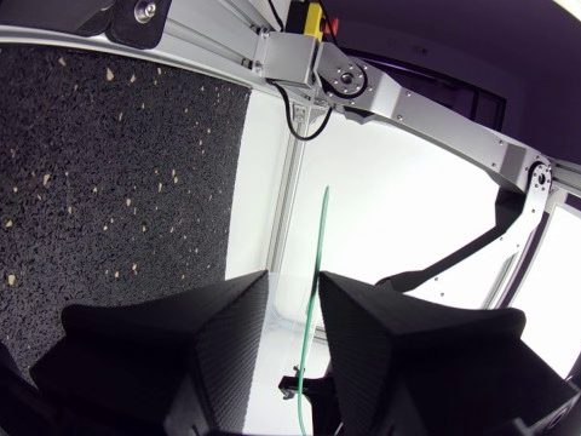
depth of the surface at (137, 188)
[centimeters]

18.2 cm

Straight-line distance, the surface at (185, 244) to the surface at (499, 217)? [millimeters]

390 mm

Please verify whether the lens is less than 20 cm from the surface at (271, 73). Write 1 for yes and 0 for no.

0

